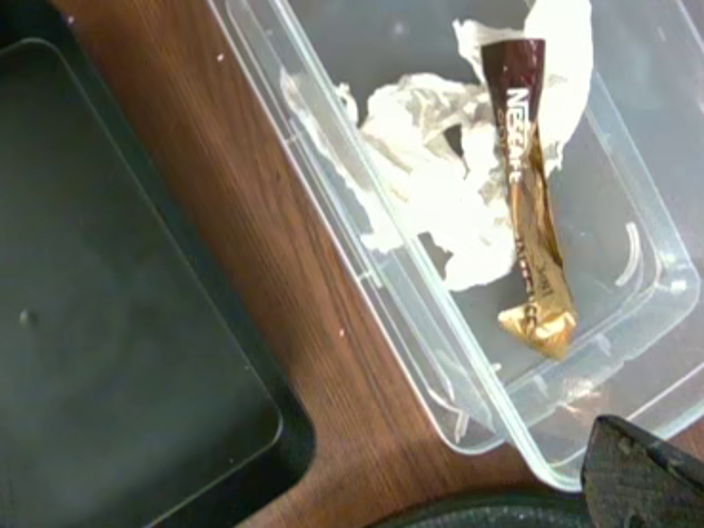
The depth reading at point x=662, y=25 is 32.2 cm.
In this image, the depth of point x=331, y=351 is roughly 34.5 cm.
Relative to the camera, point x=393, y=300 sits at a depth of 35.4 cm.
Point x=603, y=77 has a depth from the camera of 37.8 cm.
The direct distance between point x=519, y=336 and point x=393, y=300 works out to 7.3 cm.
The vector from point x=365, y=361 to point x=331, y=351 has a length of 2.0 cm.
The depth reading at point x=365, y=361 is 35.1 cm.
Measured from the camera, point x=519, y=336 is 36.0 cm away.
